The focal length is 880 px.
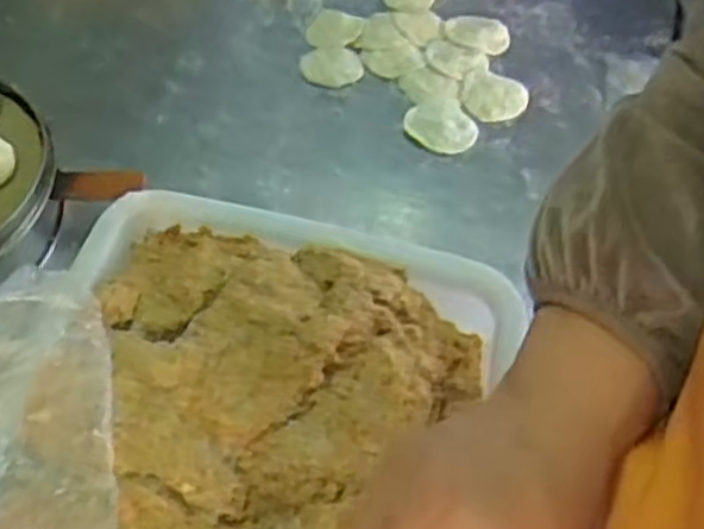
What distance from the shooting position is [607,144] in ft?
1.316

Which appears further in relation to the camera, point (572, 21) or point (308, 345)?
point (572, 21)

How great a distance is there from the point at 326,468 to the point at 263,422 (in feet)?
0.141

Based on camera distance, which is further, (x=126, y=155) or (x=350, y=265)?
(x=126, y=155)

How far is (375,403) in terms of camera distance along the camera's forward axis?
50.9 cm

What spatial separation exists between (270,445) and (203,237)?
163 millimetres

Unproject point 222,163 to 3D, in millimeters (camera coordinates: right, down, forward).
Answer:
(-114, -90, 767)

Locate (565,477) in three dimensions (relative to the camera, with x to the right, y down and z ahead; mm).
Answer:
(79, 80, 364)

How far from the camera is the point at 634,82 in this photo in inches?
33.44

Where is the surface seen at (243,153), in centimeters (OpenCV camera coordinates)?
(-9.8, -9.9, 77.8)

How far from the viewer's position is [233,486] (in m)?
0.487

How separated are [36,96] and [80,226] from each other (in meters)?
0.181

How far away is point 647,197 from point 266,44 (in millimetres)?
582

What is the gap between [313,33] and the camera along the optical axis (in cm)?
86.2

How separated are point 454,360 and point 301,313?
3.82 inches

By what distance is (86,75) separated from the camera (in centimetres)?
82.4

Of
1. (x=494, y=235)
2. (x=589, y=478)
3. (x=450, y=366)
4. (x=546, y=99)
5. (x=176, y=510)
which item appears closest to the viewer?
(x=589, y=478)

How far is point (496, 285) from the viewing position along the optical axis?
572 mm

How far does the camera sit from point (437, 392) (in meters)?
0.535

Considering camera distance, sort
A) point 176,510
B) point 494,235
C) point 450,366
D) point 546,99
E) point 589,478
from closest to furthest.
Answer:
1. point 589,478
2. point 176,510
3. point 450,366
4. point 494,235
5. point 546,99

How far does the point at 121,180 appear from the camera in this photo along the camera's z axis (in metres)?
0.694

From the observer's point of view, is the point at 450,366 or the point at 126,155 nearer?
the point at 450,366

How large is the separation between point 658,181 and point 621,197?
0.051 ft
